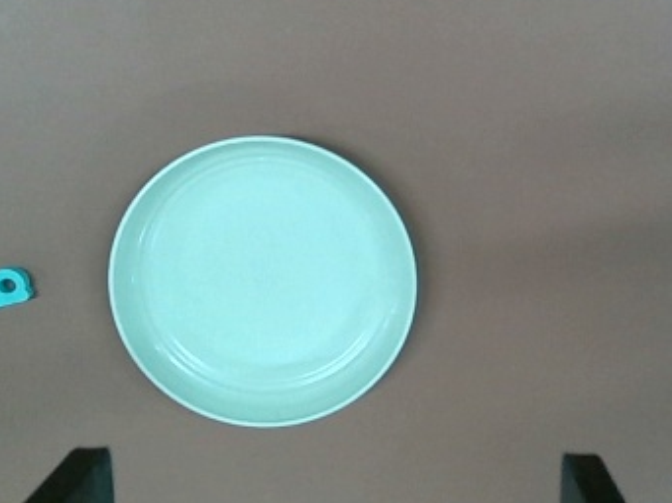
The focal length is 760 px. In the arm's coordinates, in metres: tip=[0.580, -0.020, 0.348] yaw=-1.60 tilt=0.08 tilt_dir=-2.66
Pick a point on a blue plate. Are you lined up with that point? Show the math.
Blue plate: at (264, 260)
Going straight down, the gripper lands at: (350, 188)
Offset right in the image ≈ -0.060 m
Offset up in the image ≈ -0.050 m
Image right, in the arm's axes = (cos(yaw), sin(yaw)) = (cos(-1.60), sin(-1.60)) = (-0.029, -1.000)
Image up, in the arm's axes = (-sin(yaw), cos(yaw)) = (1.000, -0.029)
Move = offset right × image right + offset up × image up = -0.060 × (-0.029, -1.000) + (-0.050) × (1.000, -0.029) = (-0.048, 0.061) m
Target = tip + move = (0.580, -0.020) + (-0.048, 0.061) = (0.532, 0.041) m
Distance to move = √((-0.048)² + 0.061²) = 0.078 m
Lined up (within 0.02 m)? 0.078 ≥ 0.02, so no
